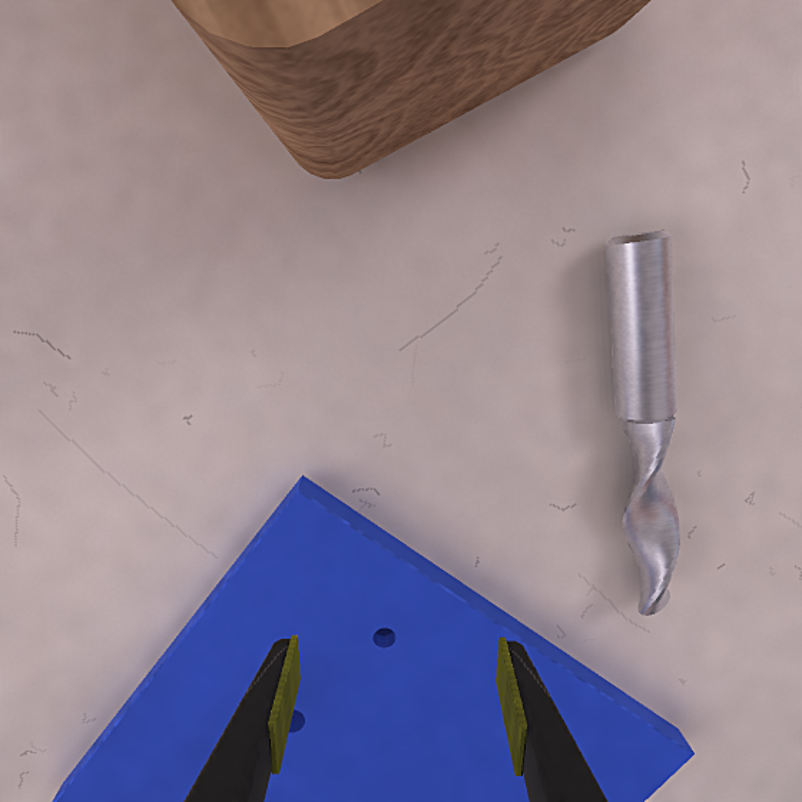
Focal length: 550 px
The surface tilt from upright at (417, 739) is 90°.
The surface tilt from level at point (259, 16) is 0°.
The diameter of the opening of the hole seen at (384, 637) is 6 mm.
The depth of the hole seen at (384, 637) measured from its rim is 4 mm.
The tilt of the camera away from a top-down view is 15°.
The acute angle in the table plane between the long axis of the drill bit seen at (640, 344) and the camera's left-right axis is 81°.
